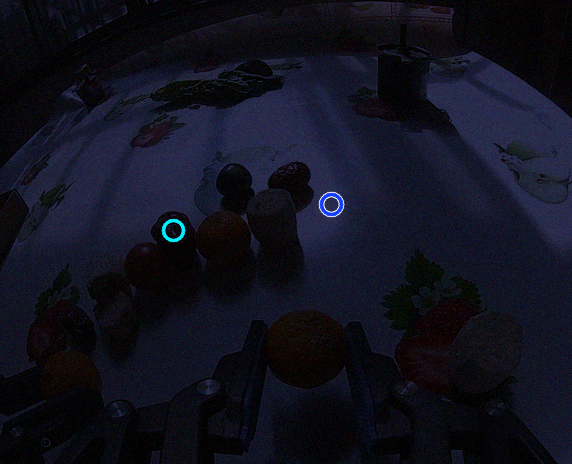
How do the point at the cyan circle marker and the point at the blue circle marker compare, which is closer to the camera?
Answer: the point at the cyan circle marker
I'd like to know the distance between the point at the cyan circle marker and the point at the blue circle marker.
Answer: about 10.5 cm
